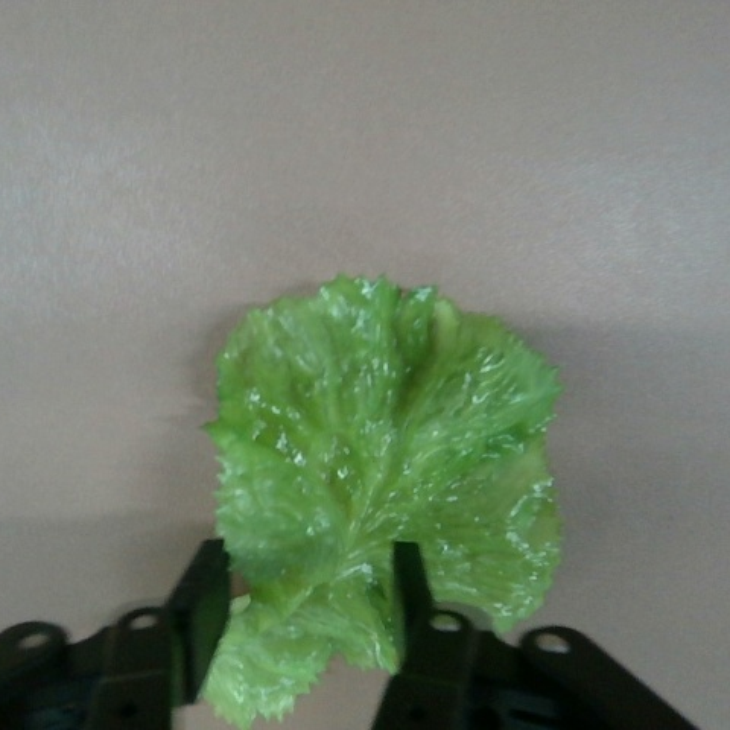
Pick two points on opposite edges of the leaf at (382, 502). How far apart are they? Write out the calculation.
True size ~ 12.3 cm
Opposite edges: (380, 667), (386, 280)
Apparent size = sqrt((386 - 380)**2 + (667 - 280)**2) = 387 px
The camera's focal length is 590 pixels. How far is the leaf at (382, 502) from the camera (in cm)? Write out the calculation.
Distance from the camera = focal length * true size / apparent size = 590 * 12.3 / 387 = 18.8 cm
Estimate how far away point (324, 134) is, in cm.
17.6
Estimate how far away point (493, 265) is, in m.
0.19
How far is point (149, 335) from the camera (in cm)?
17.9
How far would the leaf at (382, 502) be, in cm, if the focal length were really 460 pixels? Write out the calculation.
Distance from the camera = focal length * true size / apparent size = 460 * 12.3 / 387 = 14.6 cm
